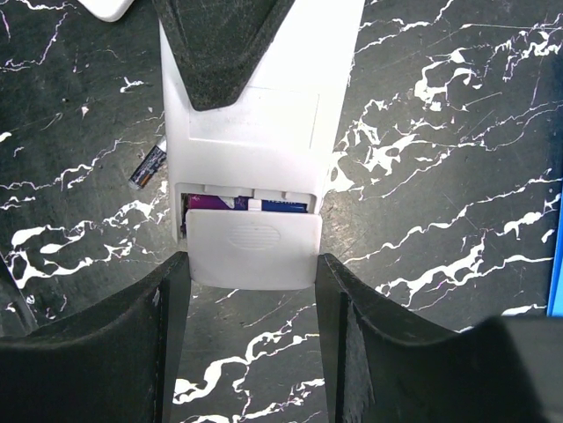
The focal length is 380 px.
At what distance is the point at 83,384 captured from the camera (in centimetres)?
6.2

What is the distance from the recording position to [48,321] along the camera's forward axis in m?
0.274

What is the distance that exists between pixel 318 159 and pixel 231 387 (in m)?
0.234

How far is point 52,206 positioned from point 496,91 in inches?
12.36

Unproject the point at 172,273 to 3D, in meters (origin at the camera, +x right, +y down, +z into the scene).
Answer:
(-0.034, 0.019, 0.119)

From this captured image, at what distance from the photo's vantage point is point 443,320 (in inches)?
11.49

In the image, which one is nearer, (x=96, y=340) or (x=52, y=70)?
(x=96, y=340)

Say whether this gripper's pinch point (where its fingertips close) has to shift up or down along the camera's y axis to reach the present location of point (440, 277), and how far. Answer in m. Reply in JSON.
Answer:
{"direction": "down", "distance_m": 0.030}

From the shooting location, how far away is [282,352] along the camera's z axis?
28.9 cm

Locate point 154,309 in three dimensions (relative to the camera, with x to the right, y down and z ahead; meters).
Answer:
(-0.034, 0.026, 0.099)

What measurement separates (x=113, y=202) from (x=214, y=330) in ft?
0.386

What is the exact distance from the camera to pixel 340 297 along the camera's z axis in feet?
0.324

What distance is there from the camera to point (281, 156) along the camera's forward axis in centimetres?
12.1

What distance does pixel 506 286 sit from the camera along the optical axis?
0.950 feet

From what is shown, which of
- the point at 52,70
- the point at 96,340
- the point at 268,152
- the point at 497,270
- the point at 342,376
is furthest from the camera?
the point at 497,270

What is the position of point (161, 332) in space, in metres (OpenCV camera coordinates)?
(-0.034, 0.034, 0.105)

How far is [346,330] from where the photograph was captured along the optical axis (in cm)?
9.3

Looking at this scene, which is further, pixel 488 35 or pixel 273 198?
pixel 488 35

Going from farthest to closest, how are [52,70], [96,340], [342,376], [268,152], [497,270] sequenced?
[497,270] → [52,70] → [268,152] → [342,376] → [96,340]

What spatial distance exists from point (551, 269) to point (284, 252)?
0.823 ft

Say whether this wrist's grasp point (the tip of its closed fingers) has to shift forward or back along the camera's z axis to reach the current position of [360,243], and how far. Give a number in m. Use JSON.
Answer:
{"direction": "forward", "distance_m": 0.127}

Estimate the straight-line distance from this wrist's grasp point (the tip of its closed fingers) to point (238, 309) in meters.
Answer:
0.144

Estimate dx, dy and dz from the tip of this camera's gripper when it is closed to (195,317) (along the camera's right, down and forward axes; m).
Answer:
(-0.053, 0.059, 0.131)

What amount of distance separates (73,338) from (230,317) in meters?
0.225

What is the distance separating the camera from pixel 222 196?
13.3 centimetres

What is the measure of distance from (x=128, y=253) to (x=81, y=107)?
10.2cm

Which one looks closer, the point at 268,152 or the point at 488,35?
the point at 268,152
